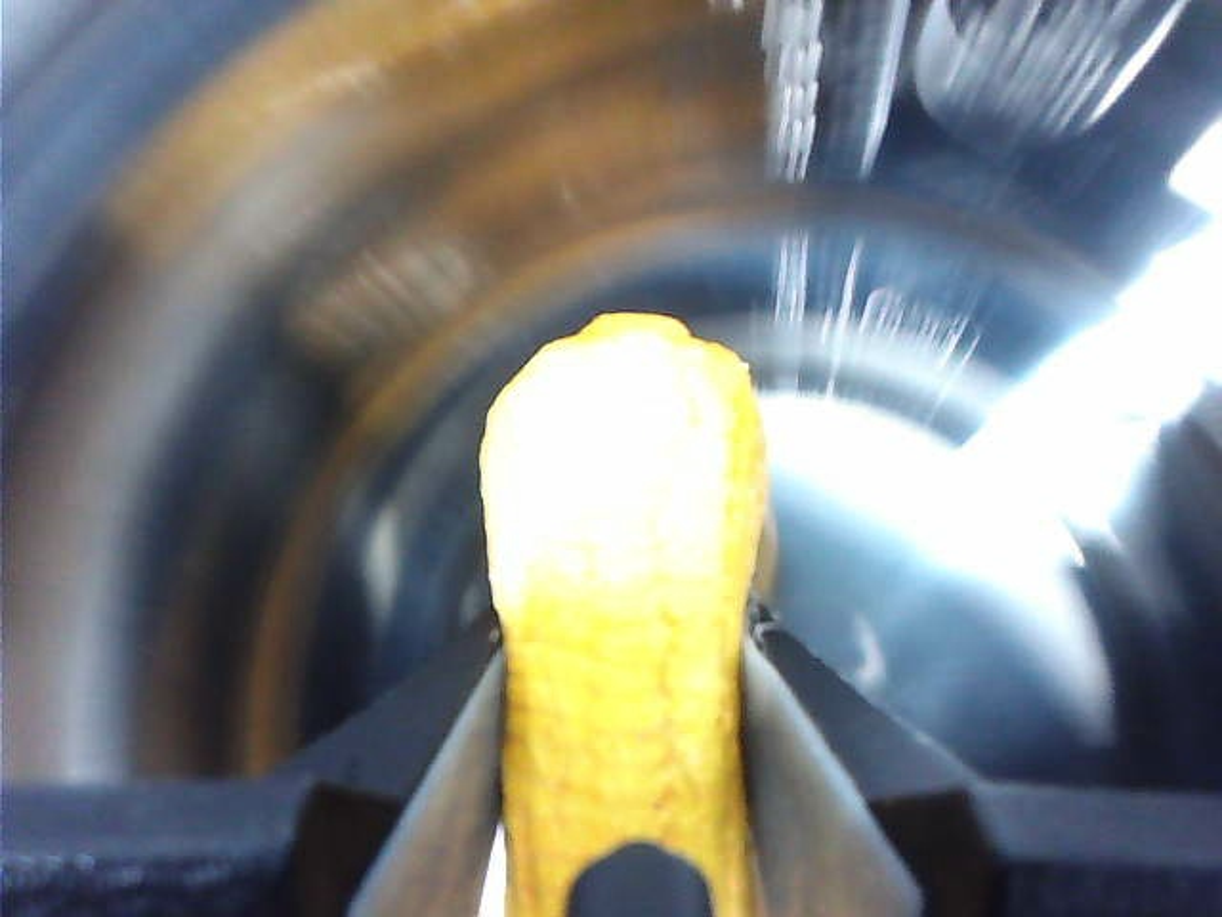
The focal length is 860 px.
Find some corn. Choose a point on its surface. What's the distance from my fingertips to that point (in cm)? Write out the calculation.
Where the fingertips would meet: pixel (625, 621), depth ~ 13.4 cm
Corn: pixel (621, 457), depth ~ 10.1 cm
Ahead = object depth - fingertip depth = 10.1 - 13.4 = -3.3 cm
Right of the fingertips ~ 0.0 cm
Down from the fingertips ~ -2.6 cm
Total distance = sqrt(ahead**2 + right**2 + down**2) = sqrt((-3.3)**2 + 0.0**2 + (-2.6)**2) = 4.2 cm
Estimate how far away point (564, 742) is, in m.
0.099
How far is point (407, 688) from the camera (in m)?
0.098
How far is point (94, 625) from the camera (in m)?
0.136
